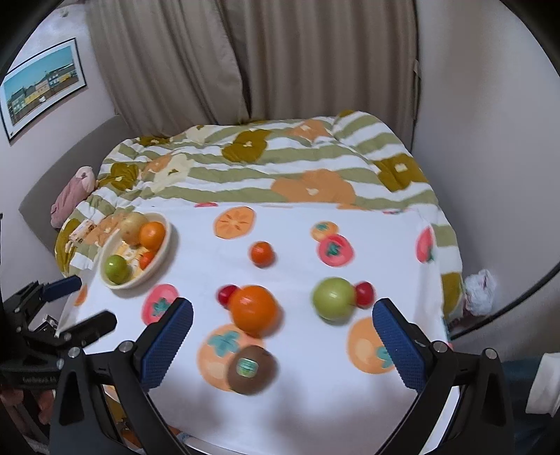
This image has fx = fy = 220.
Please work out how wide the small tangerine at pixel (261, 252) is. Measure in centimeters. About 3.8 cm, judging by the image.
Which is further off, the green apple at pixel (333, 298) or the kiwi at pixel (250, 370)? Probably the green apple.
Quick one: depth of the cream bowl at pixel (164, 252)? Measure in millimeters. About 347 mm from the camera.
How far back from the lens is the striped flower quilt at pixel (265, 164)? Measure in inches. Somewhere near 33.3 in.
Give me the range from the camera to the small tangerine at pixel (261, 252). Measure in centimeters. It's about 31.7 cm away.
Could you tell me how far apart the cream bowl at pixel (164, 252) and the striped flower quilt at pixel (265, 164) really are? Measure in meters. Around 0.617 m.
